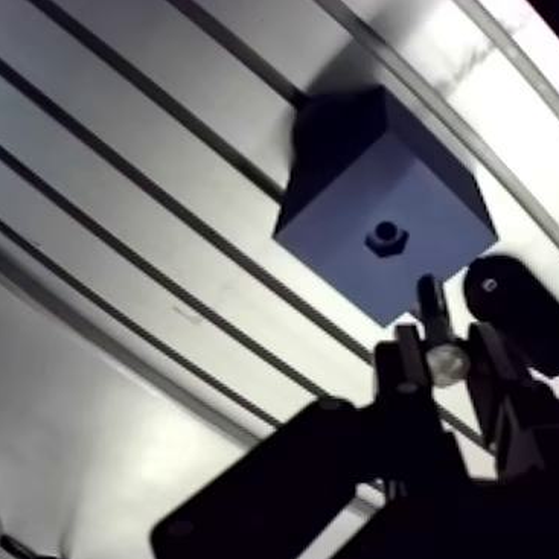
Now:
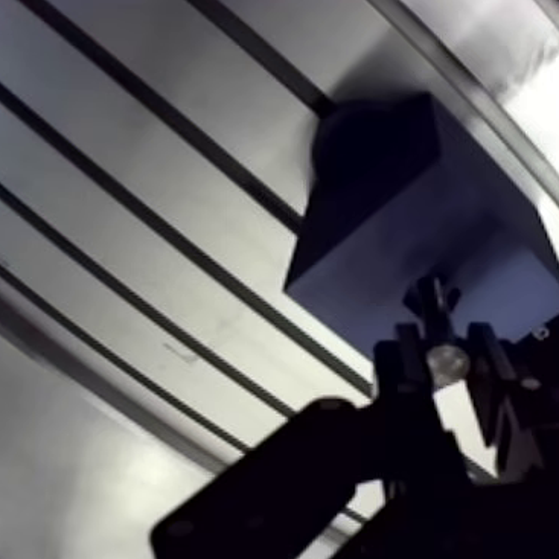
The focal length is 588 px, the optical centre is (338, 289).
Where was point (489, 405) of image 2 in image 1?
on the gripper
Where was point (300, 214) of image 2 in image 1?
[283, 187]
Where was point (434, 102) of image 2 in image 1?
[387, 94]
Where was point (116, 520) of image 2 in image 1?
[126, 481]
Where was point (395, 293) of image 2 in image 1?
[360, 242]
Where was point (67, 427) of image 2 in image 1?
[85, 390]
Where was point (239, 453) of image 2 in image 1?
[237, 407]
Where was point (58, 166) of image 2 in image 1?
[85, 157]
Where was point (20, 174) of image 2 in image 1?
[51, 164]
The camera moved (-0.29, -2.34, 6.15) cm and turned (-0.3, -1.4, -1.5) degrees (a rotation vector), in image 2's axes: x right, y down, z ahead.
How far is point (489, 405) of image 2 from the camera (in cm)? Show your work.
Same point in image 1: it moves with the camera, so can't triangulate
Estimated depth ≈ 14.8 cm
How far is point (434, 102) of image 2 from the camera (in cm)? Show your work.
Same point in image 1: (387, 94)
Lens distortion: too large to triangulate
Estimated depth ≈ 22.0 cm
